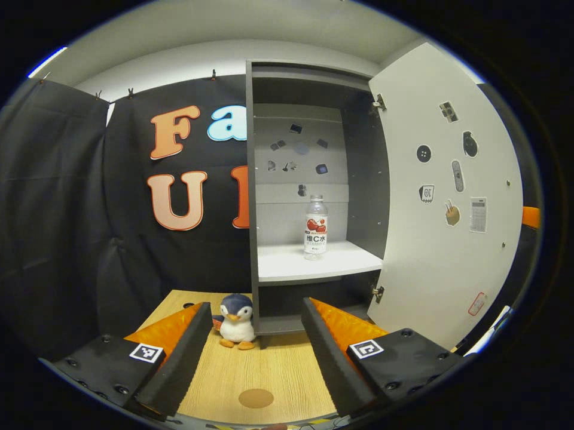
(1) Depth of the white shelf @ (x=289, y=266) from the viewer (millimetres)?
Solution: 488 mm
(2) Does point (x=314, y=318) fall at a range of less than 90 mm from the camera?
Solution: no
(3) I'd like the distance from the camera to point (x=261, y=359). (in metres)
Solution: 0.44 m
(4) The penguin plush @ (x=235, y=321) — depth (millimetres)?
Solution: 466 mm
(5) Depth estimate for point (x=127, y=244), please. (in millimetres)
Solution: 743 mm
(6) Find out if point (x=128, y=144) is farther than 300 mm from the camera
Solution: yes
